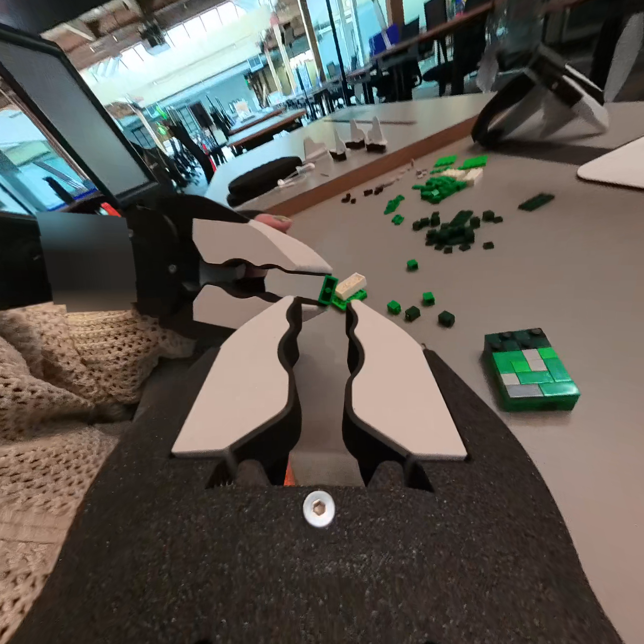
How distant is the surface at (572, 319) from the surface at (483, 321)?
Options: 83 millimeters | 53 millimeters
53 millimeters
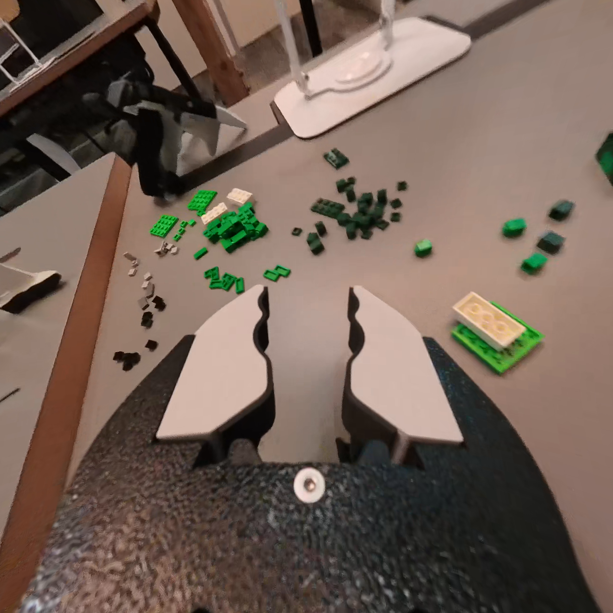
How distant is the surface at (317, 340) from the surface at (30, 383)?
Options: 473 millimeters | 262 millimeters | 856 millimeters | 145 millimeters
262 millimeters
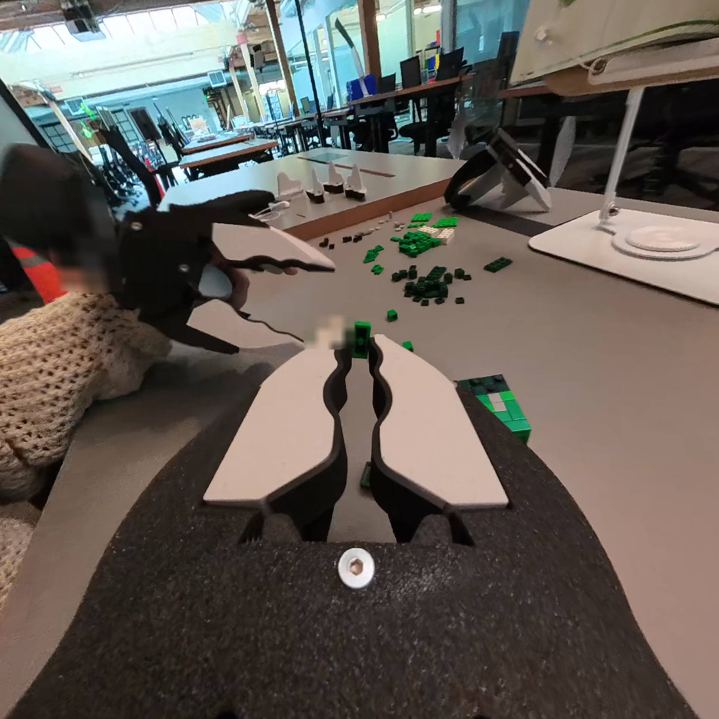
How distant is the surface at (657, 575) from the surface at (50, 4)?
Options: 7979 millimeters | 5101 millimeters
7979 millimeters
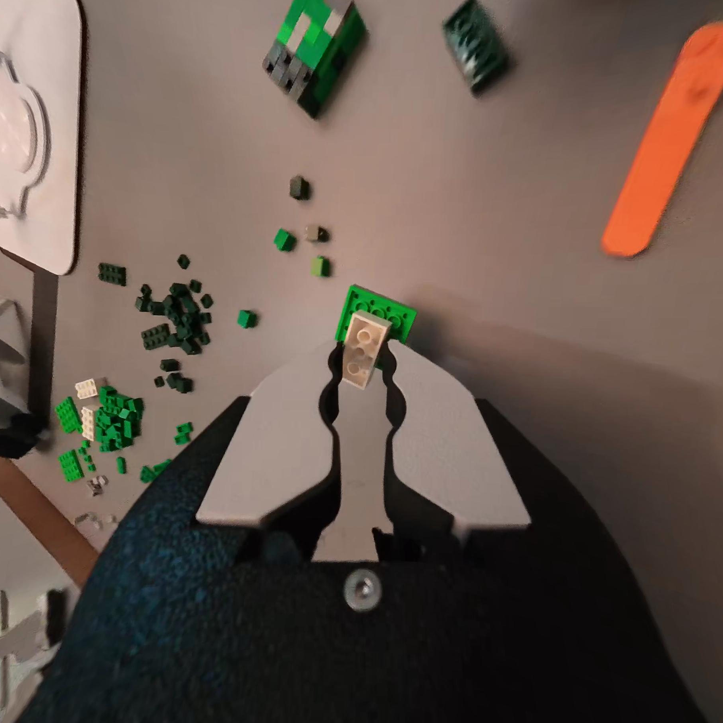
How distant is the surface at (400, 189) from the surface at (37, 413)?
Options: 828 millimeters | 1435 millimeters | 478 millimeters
478 millimeters
